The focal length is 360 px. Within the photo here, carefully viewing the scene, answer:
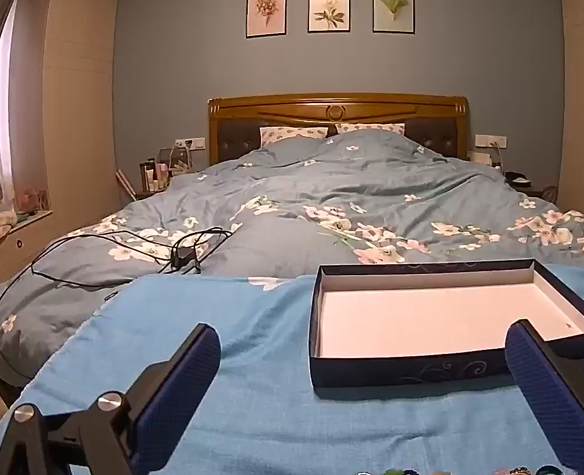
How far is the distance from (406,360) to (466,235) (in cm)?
75.6

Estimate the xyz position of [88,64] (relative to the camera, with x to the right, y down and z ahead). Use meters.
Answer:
(-1.632, -1.264, 2.176)

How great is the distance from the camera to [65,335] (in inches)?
22.28

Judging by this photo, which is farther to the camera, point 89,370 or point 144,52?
point 144,52

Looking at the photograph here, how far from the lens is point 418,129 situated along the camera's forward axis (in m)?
2.19

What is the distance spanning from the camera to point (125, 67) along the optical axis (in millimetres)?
2471

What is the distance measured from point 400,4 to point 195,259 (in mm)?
2254

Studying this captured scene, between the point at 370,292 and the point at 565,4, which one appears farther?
the point at 565,4

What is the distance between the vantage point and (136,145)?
2.67 metres

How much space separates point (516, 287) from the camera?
401 mm

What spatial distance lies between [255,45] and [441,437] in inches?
101.64

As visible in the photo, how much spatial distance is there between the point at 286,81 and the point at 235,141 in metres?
0.54

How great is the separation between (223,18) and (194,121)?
0.80m

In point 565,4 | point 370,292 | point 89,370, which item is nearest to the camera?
point 89,370

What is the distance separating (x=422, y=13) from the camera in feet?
6.57

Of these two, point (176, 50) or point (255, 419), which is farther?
point (176, 50)

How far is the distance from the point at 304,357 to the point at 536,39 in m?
2.82

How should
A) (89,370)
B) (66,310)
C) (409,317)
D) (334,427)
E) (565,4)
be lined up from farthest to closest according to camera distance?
(565,4)
(66,310)
(409,317)
(89,370)
(334,427)

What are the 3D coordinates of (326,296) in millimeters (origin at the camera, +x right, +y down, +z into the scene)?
(41, 72, 431)

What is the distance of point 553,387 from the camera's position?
2.58 inches

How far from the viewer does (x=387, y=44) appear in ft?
6.97

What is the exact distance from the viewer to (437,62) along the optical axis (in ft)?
6.90

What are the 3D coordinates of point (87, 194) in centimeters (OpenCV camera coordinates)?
(-160.4, -30.6, 242.3)
